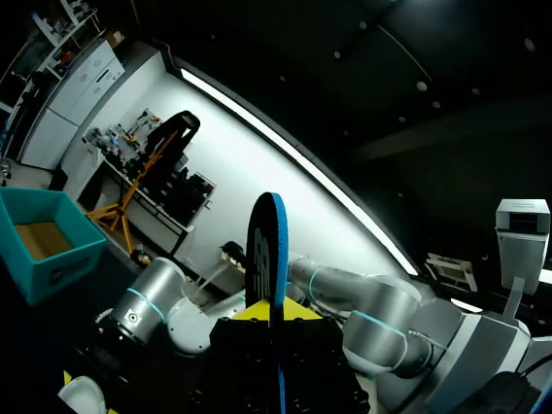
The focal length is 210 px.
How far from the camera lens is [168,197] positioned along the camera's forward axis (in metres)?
2.42

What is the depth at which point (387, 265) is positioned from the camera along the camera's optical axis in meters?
3.75

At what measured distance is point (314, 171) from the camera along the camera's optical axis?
3.10 m

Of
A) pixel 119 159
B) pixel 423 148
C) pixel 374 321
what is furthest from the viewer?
pixel 119 159

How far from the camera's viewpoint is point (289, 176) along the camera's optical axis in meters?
3.26

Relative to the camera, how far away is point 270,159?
3.19m

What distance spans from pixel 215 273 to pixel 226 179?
139.9 cm

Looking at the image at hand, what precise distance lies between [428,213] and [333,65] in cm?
268.9

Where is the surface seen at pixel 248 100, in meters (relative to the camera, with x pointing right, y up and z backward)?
(-0.417, 1.606, -2.785)

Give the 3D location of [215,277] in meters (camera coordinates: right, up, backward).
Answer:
(-0.945, -1.080, -2.952)

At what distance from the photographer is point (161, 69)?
8.688 feet

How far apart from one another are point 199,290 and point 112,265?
7.682 ft

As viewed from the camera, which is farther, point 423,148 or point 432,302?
point 423,148

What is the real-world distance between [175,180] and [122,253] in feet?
6.10

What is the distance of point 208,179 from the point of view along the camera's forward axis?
2.91m

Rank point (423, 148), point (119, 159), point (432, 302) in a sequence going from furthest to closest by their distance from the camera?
point (119, 159), point (423, 148), point (432, 302)

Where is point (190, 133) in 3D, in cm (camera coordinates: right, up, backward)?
(-99.3, 87.0, -216.0)

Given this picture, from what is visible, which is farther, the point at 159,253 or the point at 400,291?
the point at 159,253

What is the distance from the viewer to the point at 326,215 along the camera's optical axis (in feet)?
11.18

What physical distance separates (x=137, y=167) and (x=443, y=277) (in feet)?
17.32

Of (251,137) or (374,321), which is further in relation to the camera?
(251,137)

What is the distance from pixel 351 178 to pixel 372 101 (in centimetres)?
140.9

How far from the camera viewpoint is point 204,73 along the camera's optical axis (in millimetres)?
2575
